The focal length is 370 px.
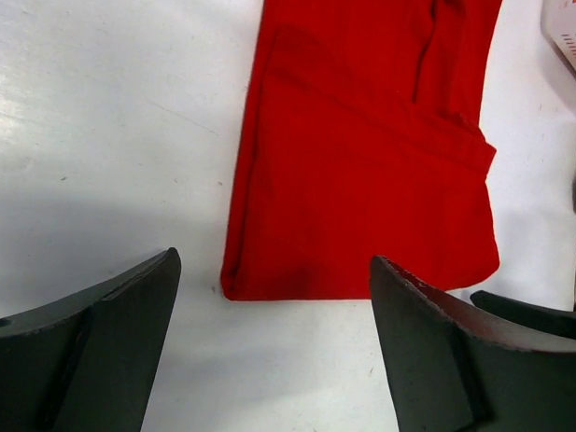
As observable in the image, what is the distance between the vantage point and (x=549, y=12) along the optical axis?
403mm

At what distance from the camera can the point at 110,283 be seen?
106 mm

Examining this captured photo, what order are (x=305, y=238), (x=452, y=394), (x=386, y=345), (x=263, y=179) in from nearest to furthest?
(x=452, y=394) < (x=386, y=345) < (x=263, y=179) < (x=305, y=238)

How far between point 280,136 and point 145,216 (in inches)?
3.06

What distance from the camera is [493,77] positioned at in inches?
13.72

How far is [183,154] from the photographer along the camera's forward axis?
0.16m

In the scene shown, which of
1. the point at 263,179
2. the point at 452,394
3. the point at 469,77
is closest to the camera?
the point at 452,394

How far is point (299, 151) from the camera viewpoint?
0.20 m

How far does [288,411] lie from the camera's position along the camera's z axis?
21.4 cm

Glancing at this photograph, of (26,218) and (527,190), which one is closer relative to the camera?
(26,218)

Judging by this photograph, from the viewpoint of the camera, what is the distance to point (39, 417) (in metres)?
0.07

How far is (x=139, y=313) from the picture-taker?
0.11 meters

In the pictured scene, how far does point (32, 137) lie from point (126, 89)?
3.9 cm

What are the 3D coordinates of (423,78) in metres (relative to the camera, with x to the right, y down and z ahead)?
(0.094, -0.096, 0.254)

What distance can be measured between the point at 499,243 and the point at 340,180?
271 mm

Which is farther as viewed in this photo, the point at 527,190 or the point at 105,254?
the point at 527,190

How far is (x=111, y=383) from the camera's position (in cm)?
9.3

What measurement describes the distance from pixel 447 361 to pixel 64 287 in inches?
5.21

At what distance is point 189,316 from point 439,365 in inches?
4.76

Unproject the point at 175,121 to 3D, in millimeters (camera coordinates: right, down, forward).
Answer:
(-49, -41, 158)

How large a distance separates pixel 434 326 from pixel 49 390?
0.263ft

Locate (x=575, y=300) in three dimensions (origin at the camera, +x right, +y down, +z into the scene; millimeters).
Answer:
(482, 142, 605)

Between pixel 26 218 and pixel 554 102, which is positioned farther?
pixel 554 102
